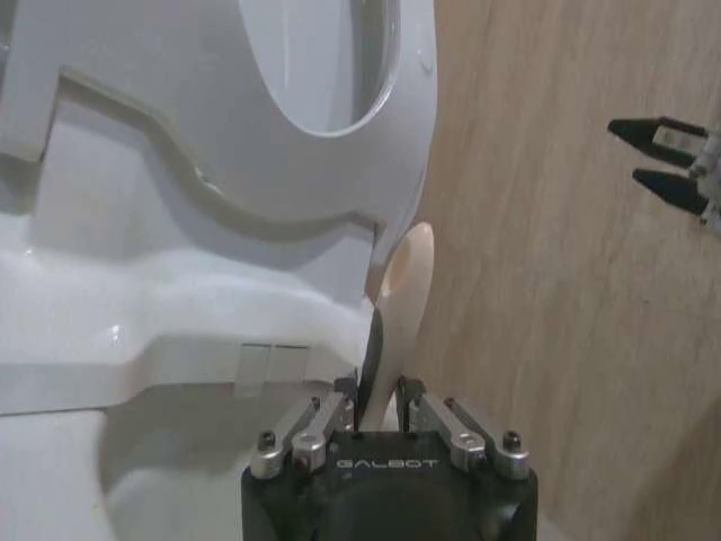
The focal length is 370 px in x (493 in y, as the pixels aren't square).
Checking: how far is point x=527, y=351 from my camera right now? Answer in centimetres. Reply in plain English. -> It's about 61.6 cm away.
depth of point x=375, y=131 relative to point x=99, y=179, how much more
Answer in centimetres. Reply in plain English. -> Roughly 11.9 cm.
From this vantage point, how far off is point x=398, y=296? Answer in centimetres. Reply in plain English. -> It's roughly 17.4 cm from the lens.
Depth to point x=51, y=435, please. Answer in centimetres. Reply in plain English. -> The depth is 19.9 cm.
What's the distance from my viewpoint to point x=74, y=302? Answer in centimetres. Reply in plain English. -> 23.6 cm from the camera.
